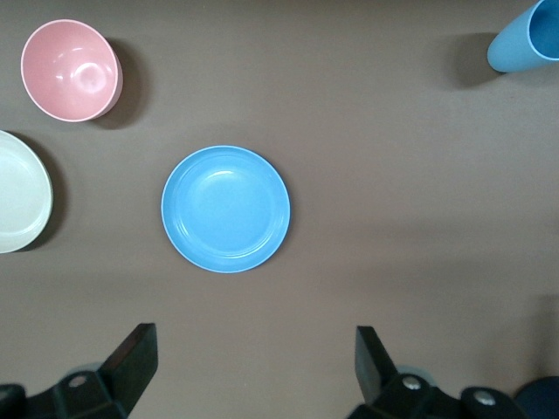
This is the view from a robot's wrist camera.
Moving the beige plate @ [17, 192] the greatest distance sideways to touch a side border, which border, left or right, would it touch?
Answer:
Right.
Taking max over x of the image's centre point and the beige plate @ [17, 192], which would be picked, the object or the centre?
Answer:
The centre.
